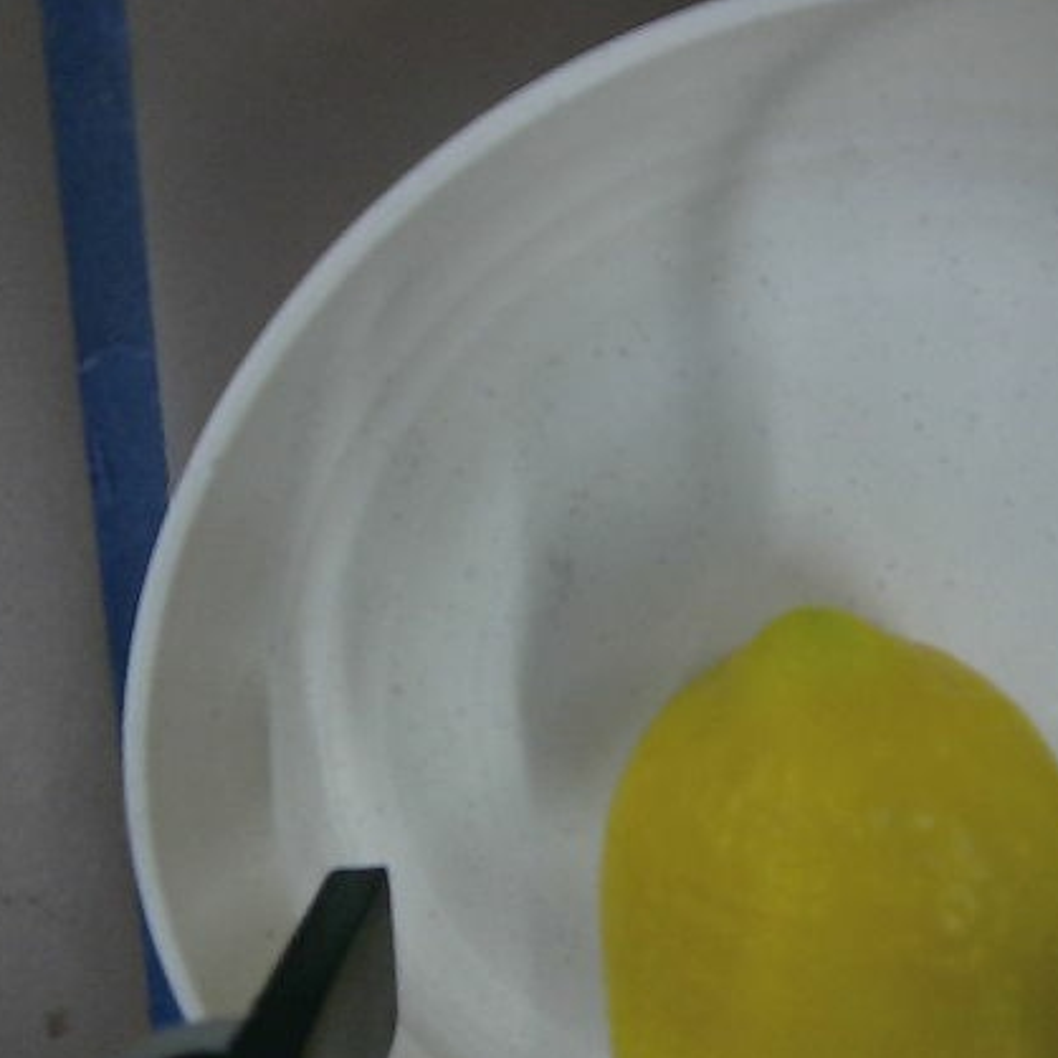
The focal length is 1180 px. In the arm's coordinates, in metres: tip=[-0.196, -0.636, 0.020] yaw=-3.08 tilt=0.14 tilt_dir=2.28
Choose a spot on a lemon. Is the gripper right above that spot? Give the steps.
Lemon: at (854, 869)
Spot straight below the gripper: (726, 828)
Offset right in the picture ≈ 0.007 m
Offset up in the picture ≈ 0.022 m (measured parallel to the ground, though from here the point appears below the landing spot)
Picture right, in the arm's axes = (cos(yaw), sin(yaw)) = (cos(-3.08), sin(-3.08)) = (-0.998, -0.062)
Picture up, in the arm's axes = (-sin(yaw), cos(yaw)) = (0.062, -0.998)
Move = offset right × picture right + offset up × picture up = 0.007 × (-0.998, -0.062) + 0.022 × (0.062, -0.998) = (-0.006, -0.022) m
Goal = tip + move = (-0.196, -0.636) + (-0.006, -0.022) = (-0.202, -0.658) m
Length of the move = √((-0.006)² + (-0.022)²) = 0.023 m
Lined up (within 0.02 m)? 0.023 ≥ 0.02, so no
